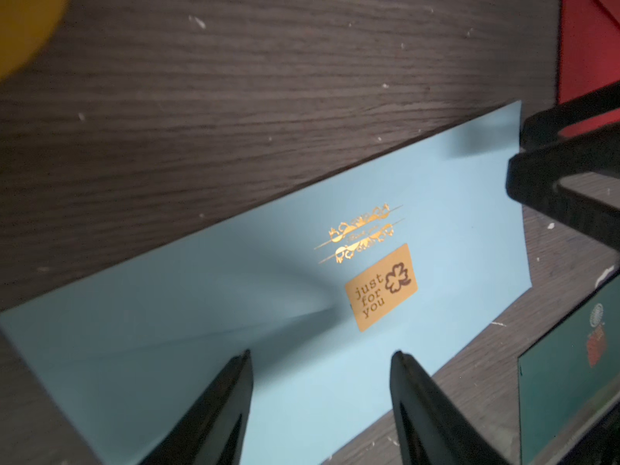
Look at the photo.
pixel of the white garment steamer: not in view
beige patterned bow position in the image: no beige patterned bow in this image
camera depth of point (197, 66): 7.4 centimeters
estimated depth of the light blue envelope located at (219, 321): 9.0 centimeters
